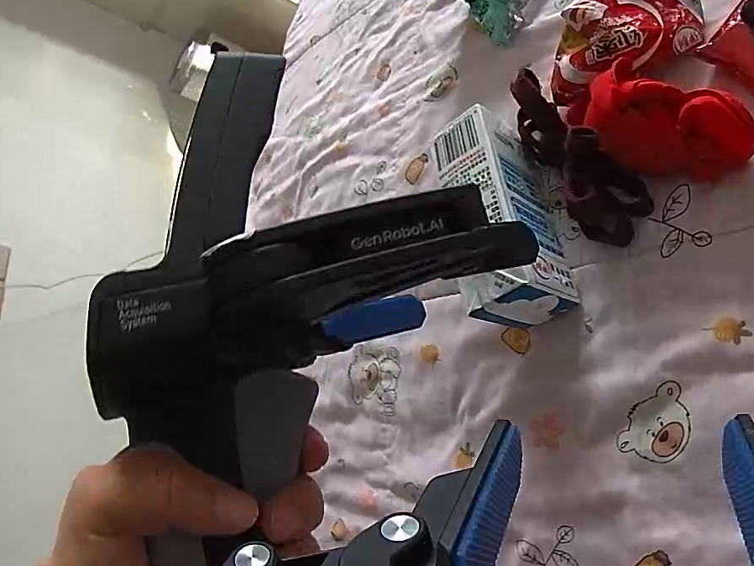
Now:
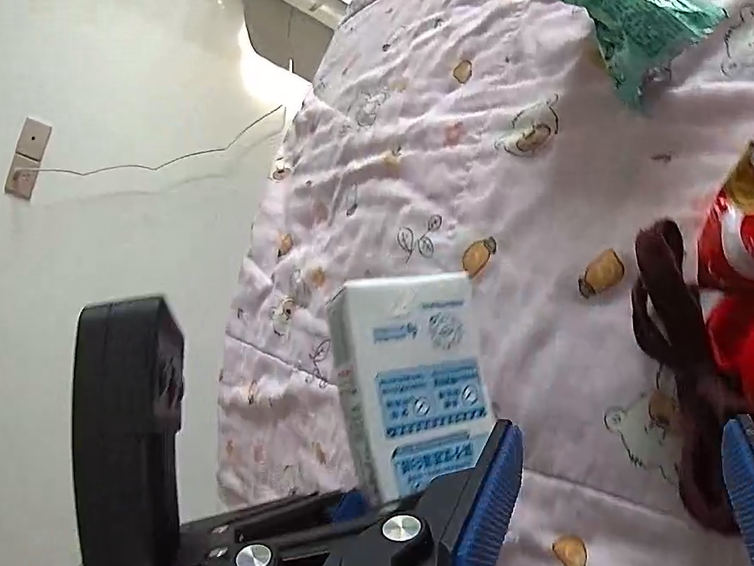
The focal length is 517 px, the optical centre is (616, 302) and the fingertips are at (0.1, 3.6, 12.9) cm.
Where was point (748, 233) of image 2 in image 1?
[573, 60]
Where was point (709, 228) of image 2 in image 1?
[554, 73]
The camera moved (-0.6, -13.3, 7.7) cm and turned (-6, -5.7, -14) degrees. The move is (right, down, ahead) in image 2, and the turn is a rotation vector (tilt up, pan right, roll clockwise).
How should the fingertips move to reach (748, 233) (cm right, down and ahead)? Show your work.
In image 1: (573, 60)
Lens distortion: too large to triangulate
Depth ≈ 16.4 cm
Right of the camera = (x - centre x) × depth / focal length = (748 - 616) × 16.4 / 517 = 4.2 cm
Down from the camera = (y - centre y) × depth / focal length = (233 - 302) × 16.4 / 517 = -2.2 cm
From the fingertips = (right, down, depth) - fingertips = (4.2, -2.2, 16.4) - (0.1, 3.6, 12.9) = (4.1, -5.8, 3.5) cm
Would closing now pinch that exact spot? no
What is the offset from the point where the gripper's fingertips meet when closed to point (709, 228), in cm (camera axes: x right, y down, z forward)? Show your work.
In image 1: (554, 73)
Lens distortion: too large to triangulate
Depth ≈ 17.9 cm
Right of the camera = (x - centre x) × depth / focal length = (709 - 616) × 17.9 / 517 = 3.2 cm
Down from the camera = (y - centre y) × depth / focal length = (228 - 302) × 17.9 / 517 = -2.6 cm
From the fingertips = (right, down, depth) - fingertips = (3.2, -2.6, 17.9) - (0.1, 3.6, 12.9) = (3.1, -6.2, 5.0) cm
Would closing now pinch that exact spot? no
